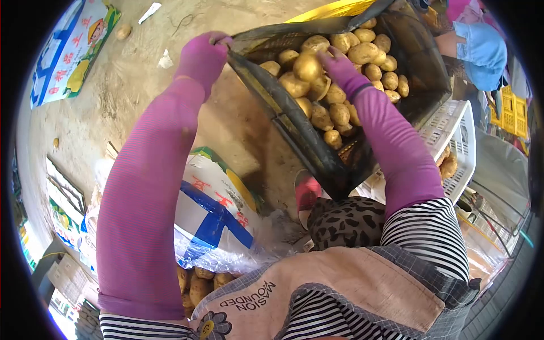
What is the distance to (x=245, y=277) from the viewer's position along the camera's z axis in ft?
0.774

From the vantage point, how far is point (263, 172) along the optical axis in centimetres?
58.7

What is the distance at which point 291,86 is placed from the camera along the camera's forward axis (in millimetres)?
386

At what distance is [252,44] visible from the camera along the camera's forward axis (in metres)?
0.256

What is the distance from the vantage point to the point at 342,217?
29.8 centimetres

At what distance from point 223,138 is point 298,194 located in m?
0.312

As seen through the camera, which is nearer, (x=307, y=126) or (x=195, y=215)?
(x=195, y=215)

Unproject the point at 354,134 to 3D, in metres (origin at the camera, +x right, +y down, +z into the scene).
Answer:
(0.241, -0.120, 0.497)

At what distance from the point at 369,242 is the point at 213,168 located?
36.4 cm

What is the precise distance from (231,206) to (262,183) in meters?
0.262

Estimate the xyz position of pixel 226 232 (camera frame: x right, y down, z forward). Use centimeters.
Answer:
(-8.9, 10.4, 28.4)

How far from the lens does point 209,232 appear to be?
247 millimetres

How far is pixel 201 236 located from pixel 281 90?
272mm

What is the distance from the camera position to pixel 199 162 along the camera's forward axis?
1.254 ft

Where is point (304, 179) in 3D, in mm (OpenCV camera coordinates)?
(89, 22, 579)

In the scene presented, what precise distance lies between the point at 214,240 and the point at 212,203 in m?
0.080

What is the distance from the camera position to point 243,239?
320mm

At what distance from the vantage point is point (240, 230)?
12.75 inches

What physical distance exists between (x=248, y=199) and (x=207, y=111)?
0.308 m
